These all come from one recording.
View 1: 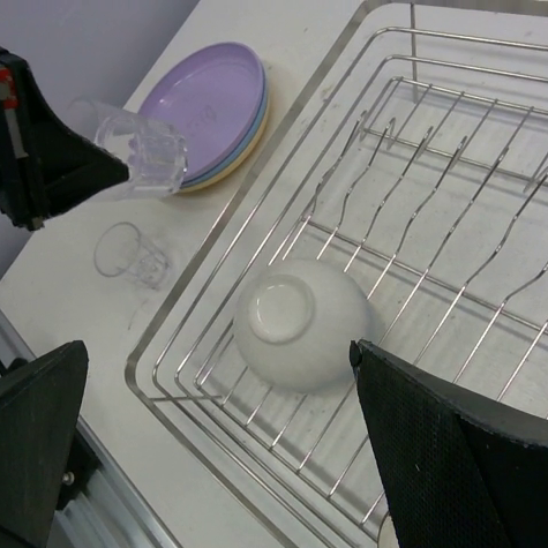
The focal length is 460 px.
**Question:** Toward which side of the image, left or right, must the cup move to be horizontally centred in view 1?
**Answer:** right

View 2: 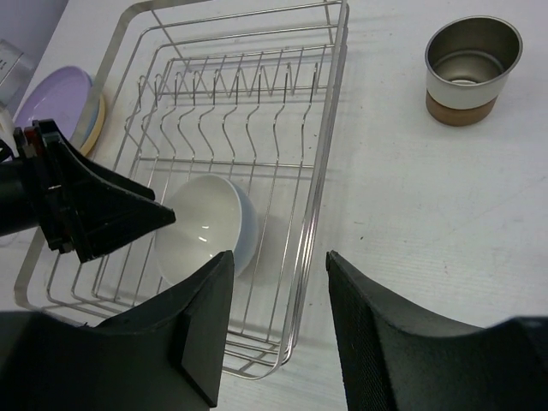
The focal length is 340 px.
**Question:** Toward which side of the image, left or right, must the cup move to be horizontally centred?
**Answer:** left

